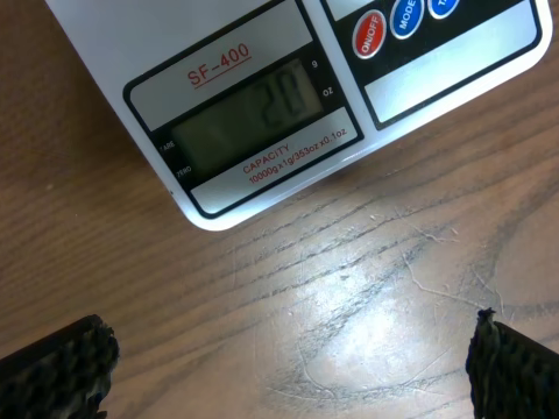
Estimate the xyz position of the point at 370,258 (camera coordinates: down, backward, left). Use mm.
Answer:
(22, -168, -41)

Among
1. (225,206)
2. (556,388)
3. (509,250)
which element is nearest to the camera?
(556,388)

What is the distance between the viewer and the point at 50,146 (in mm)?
157

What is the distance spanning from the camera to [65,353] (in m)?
0.081

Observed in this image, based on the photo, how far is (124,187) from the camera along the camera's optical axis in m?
0.161

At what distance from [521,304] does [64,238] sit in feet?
0.687

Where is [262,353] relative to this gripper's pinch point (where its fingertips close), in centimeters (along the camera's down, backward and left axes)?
(3.4, -8.3, 1.1)

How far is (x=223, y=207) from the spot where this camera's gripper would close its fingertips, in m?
0.066

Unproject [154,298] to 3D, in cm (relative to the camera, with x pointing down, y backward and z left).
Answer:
(4.0, -17.2, 5.6)

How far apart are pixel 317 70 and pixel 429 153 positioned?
2.41 inches

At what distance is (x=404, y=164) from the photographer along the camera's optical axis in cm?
15.8

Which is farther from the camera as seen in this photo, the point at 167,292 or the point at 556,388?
the point at 167,292

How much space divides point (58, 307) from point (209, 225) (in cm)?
8.6

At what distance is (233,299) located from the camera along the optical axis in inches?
6.78

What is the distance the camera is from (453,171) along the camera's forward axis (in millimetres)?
159

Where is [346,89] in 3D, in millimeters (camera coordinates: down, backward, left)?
(-43, -134, -24)

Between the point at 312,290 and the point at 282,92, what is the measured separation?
8.8 centimetres

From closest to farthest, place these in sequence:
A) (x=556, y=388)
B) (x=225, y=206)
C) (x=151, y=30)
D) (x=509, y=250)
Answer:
(x=556, y=388)
(x=151, y=30)
(x=225, y=206)
(x=509, y=250)

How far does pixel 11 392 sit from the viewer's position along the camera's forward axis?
0.067 m

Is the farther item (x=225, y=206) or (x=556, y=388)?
(x=225, y=206)

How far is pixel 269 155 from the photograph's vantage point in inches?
5.51

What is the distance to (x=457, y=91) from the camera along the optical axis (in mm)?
136

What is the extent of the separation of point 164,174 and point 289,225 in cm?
5.6

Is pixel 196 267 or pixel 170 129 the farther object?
pixel 196 267

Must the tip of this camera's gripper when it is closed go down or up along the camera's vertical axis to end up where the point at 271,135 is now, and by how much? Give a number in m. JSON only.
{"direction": "up", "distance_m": 0.061}

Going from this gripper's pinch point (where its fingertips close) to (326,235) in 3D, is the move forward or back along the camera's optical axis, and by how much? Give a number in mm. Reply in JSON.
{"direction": "forward", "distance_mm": 70}

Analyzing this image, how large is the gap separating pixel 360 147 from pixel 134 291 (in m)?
0.117
